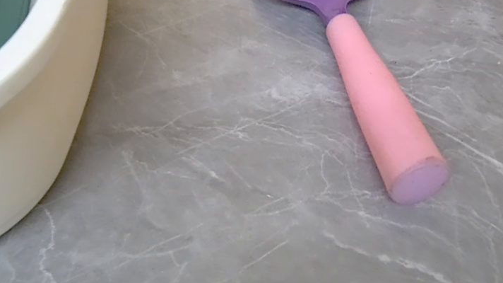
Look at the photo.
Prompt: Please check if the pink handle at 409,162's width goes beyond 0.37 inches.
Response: Yes.

